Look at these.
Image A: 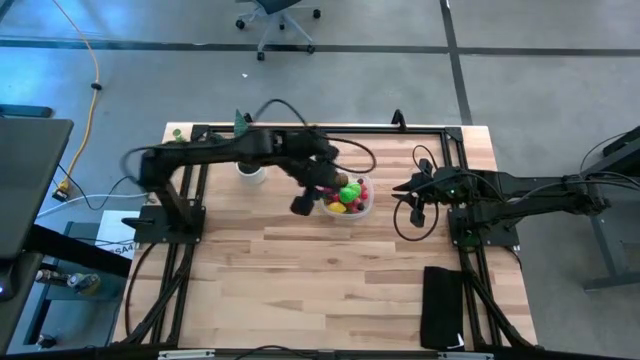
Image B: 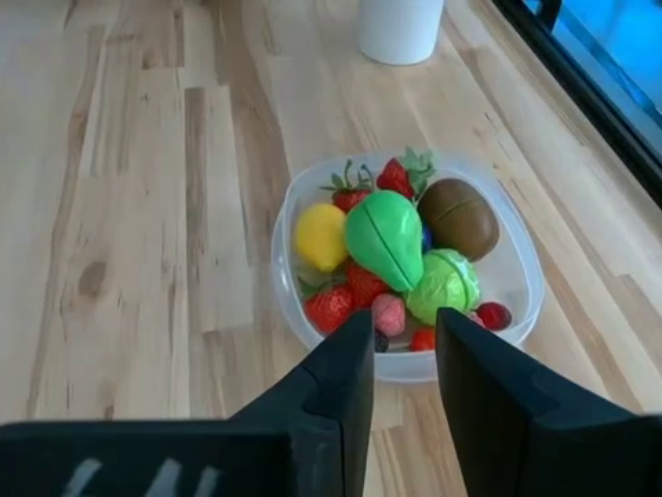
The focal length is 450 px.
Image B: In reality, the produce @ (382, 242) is 0.057 m wide.
